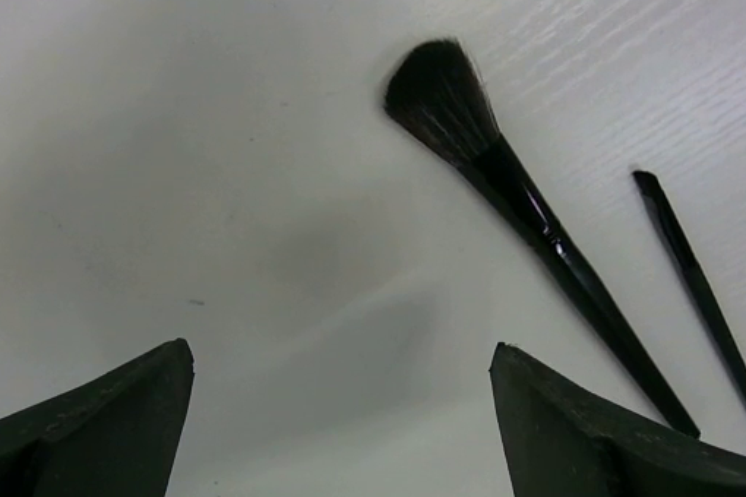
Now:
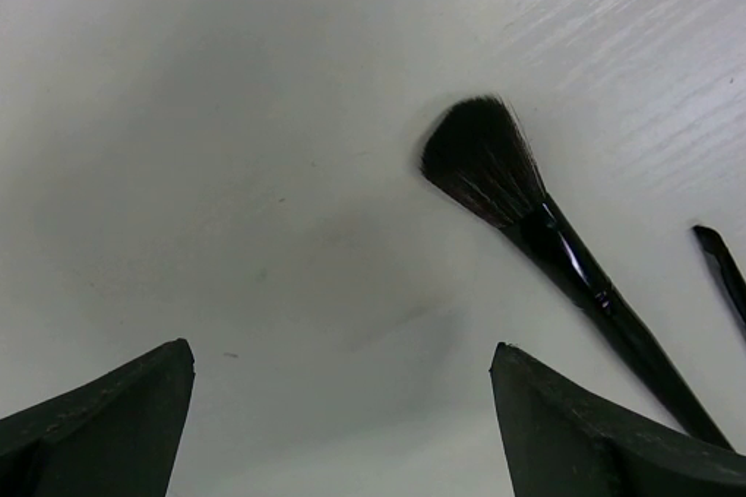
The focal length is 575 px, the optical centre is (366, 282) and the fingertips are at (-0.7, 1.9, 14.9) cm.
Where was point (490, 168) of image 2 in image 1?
[448, 101]
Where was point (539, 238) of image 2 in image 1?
[492, 172]
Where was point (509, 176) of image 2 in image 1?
[466, 109]
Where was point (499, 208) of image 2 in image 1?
[456, 143]
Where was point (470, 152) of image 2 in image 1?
[429, 85]
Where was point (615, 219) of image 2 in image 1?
[563, 163]
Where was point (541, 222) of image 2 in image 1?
[496, 161]
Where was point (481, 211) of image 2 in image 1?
[440, 147]
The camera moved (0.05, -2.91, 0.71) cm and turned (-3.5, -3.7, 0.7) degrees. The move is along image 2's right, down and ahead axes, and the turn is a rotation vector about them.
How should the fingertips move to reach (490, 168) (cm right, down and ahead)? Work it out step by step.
Match in image 1: (448, 101)
Lens distortion: small
With the camera's turn undone = (448, 101) rotated by (3.5, 3.7, -0.7) degrees = (486, 58)
Disparity in y = 58 - 168 = -110 px
Pixels from centre = 58 - 282 = -224 px
Depth = (focal length · move down - pixels from centre · move ahead) / disparity = (575 · (-2.91) - (-224) · 0.71) / (-110) = (-1673.25 - (-159.04)) / (-110) = -1514.21 / (-110) = 13.8 cm
Right of the camera = (x - centre x) · depth / focal length = (490 - 366) · 13.8 / 575 = 3.0 cm
Down from the camera = (y - centre y) · depth / focal length = (168 - 282) · 13.8 / 575 = -2.7 cm
From the fingertips = (right, down, depth) - fingertips = (3.0, -2.7, 13.8) - (-0.7, 1.9, 14.9) = (3.7, -4.6, -1.1) cm
Would the fingertips close on that exact spot? no
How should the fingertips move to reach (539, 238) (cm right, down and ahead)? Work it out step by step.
Match in image 1: (492, 172)
Lens distortion: small
With the camera's turn undone = (492, 172) rotated by (3.5, 3.7, -0.7) degrees = (532, 131)
Disparity in y = 131 - 238 = -107 px
Pixels from centre = 131 - 282 = -151 px
Depth = (focal length · move down - pixels from centre · move ahead) / disparity = (575 · (-2.91) - (-151) · 0.71) / (-107) = (-1673.25 - (-107.21)) / (-107) = -1566.04 / (-107) = 14.6 cm
Right of the camera = (x - centre x) · depth / focal length = (539 - 366) · 14.6 / 575 = 4.4 cm
Down from the camera = (y - centre y) · depth / focal length = (238 - 282) · 14.6 / 575 = -1.1 cm
From the fingertips = (right, down, depth) - fingertips = (4.4, -1.1, 14.6) - (-0.7, 1.9, 14.9) = (5.1, -3.0, -0.3) cm
Would the fingertips close on that exact spot? no
